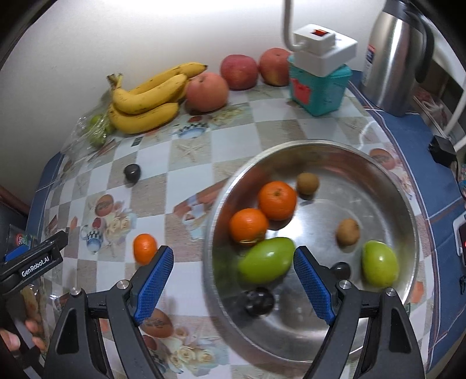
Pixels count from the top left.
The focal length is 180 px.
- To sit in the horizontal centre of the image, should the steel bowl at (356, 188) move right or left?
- Left.
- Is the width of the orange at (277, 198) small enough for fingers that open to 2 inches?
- Yep.
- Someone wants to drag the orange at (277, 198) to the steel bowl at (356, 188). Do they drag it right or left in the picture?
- Right.
